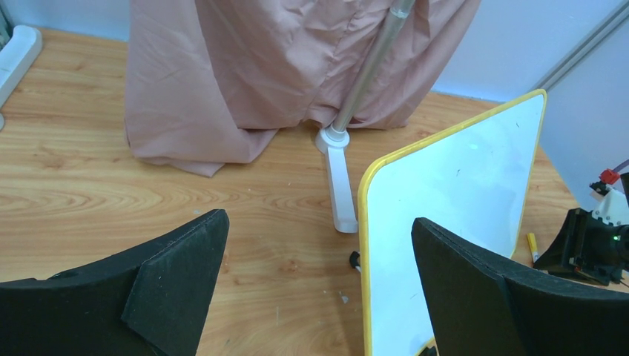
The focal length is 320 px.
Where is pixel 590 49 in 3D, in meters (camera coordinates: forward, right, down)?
(0.768, 0.655, -0.321)

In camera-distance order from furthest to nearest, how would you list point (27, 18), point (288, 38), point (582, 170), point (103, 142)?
point (582, 170), point (27, 18), point (103, 142), point (288, 38)

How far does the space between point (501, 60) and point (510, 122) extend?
52.5cm

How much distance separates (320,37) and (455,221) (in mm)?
256

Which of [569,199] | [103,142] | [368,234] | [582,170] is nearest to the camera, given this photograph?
[368,234]

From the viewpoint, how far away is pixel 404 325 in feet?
1.123

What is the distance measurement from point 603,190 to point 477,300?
572mm

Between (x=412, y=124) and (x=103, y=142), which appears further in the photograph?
(x=412, y=124)

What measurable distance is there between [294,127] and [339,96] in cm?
12.1

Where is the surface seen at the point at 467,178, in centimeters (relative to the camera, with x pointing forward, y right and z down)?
(33.8, 15.6, -0.3)

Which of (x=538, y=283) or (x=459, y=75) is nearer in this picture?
(x=538, y=283)

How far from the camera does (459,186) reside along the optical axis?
12.98 inches

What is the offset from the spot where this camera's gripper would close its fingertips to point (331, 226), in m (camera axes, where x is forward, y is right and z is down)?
(0.338, 0.017, 0.050)

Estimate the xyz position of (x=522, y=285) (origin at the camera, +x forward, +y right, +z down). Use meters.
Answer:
(0.069, 0.044, 0.023)

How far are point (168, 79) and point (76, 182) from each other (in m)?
0.217

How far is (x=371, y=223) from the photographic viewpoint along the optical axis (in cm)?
25.2

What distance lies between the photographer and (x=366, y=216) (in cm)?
24.6

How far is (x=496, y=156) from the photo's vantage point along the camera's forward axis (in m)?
0.368

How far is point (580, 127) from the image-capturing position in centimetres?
79.2

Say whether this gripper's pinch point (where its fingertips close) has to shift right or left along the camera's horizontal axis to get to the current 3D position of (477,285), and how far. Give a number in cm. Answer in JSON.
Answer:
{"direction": "right", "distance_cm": 4.3}

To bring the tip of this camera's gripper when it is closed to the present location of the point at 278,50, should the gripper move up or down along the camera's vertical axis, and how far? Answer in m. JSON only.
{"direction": "up", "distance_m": 0.152}

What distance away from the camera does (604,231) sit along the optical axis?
1.501 feet

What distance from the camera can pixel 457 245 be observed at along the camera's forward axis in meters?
0.102

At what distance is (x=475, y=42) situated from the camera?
724 mm

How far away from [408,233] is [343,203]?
0.694 feet

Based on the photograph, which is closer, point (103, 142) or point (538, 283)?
point (538, 283)

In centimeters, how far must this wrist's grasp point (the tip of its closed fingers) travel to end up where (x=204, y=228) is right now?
5.2
